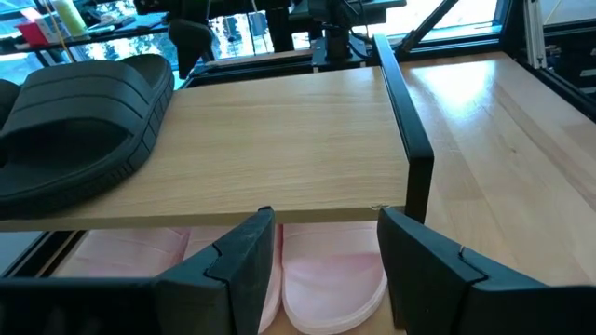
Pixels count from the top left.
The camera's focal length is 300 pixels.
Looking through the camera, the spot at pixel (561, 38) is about 0.621 metres away.
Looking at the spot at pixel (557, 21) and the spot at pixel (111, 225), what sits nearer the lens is the spot at pixel (111, 225).
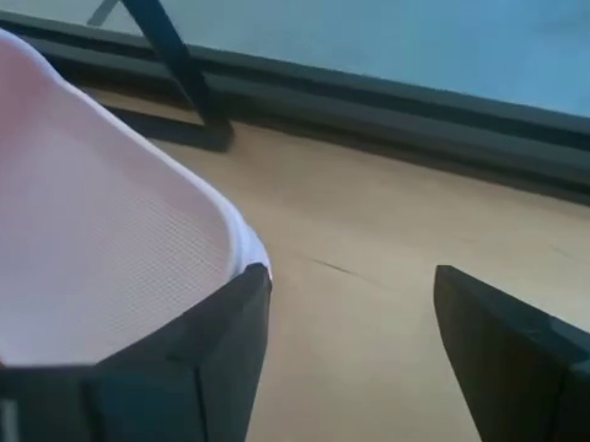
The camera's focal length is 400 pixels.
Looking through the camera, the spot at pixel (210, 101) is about 0.166 metres away.
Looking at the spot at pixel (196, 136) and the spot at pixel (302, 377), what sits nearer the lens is the spot at pixel (302, 377).
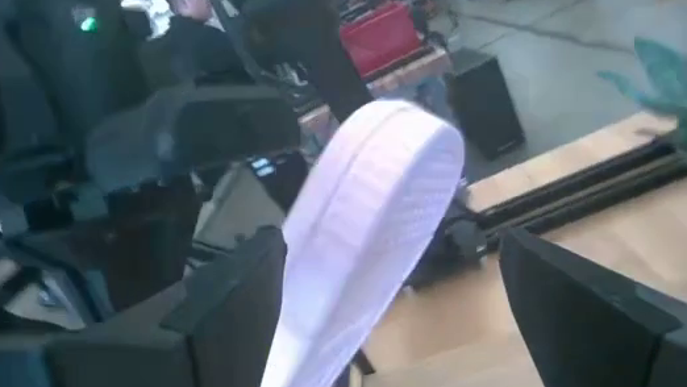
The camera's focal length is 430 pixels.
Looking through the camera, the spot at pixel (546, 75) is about 3.119 metres away.
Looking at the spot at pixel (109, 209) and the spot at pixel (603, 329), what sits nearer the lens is the spot at pixel (603, 329).
